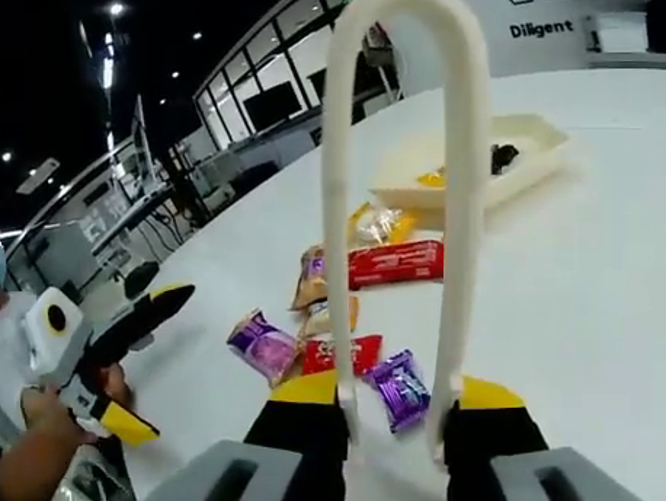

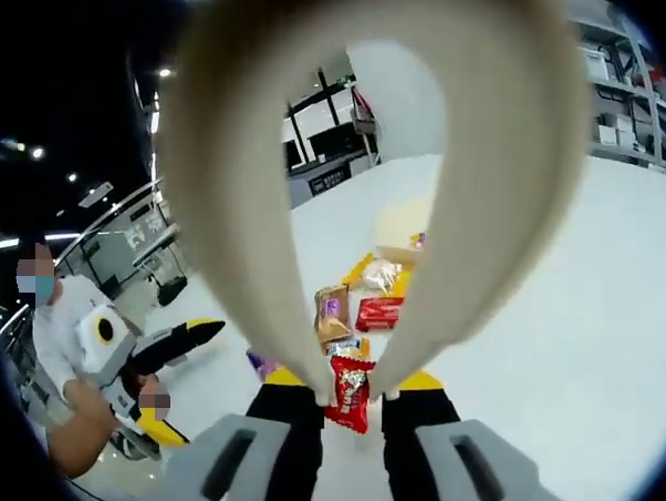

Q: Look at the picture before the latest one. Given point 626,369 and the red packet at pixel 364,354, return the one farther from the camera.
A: the red packet at pixel 364,354
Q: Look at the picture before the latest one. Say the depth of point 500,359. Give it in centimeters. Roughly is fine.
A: 13 cm
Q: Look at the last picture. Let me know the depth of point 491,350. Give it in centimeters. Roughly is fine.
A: 13 cm
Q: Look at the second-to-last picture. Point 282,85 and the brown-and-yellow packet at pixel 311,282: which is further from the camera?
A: point 282,85
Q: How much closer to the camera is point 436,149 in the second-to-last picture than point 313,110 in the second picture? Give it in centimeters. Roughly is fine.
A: 312 cm
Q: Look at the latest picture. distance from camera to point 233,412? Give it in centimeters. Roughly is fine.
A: 15 cm
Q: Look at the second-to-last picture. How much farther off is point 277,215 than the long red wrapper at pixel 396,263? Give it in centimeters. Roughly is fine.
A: 26 cm
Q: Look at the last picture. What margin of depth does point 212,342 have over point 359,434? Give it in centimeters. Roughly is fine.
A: 14 cm
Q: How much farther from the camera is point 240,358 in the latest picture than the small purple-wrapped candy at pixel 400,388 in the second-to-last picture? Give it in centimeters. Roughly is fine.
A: 8 cm
